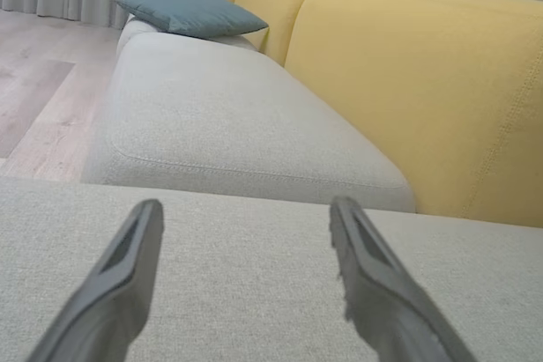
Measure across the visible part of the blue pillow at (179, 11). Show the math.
True size ≈ 64.6 cm
Opposite edges: (116, 1), (267, 25)
Size in the image = √((267 - 116)² + (25 - 1)²) = 153 px
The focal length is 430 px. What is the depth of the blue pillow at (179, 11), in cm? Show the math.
Distance from the camera = focal length · true size / size in the image = 430 · 64.6 / 153 = 181.6 cm
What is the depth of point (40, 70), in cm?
203.1
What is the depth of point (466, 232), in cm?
52.9
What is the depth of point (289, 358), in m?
0.281
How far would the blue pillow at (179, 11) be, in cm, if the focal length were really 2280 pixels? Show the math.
Distance from the camera = focal length · true size / size in the image = 2280 · 64.6 / 153 = 962.7 cm
